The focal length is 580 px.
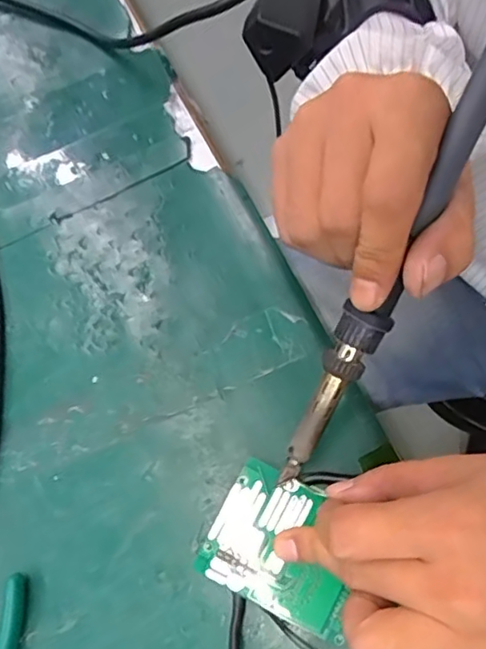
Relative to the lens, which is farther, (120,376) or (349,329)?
(120,376)

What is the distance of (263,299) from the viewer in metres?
0.313

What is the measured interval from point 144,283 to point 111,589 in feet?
0.522

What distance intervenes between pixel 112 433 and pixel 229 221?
0.130 metres

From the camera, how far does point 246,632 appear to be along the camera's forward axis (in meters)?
0.255

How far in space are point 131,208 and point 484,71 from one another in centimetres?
19.3

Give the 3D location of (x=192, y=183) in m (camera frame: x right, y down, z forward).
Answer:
(-0.026, -0.074, 0.341)

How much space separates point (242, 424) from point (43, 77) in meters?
0.239

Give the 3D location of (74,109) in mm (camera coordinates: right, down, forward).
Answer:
(-94, -119, 370)

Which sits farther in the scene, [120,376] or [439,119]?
[120,376]

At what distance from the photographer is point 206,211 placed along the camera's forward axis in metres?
0.335

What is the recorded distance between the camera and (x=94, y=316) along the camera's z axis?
32.2 centimetres

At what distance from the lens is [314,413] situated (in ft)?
0.839

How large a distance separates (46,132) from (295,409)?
216 millimetres

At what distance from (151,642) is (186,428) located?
10.5 centimetres

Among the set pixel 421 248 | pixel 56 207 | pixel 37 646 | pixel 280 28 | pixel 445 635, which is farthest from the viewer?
pixel 56 207

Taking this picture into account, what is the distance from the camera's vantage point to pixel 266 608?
0.251 meters

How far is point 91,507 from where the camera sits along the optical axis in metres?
0.287

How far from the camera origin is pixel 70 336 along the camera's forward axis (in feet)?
1.051

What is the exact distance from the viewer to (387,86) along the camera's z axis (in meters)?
0.231

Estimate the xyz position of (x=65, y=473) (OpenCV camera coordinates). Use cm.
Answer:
(-9.0, 7.7, 29.4)

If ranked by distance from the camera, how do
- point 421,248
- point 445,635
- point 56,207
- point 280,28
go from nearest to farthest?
point 445,635 → point 421,248 → point 280,28 → point 56,207
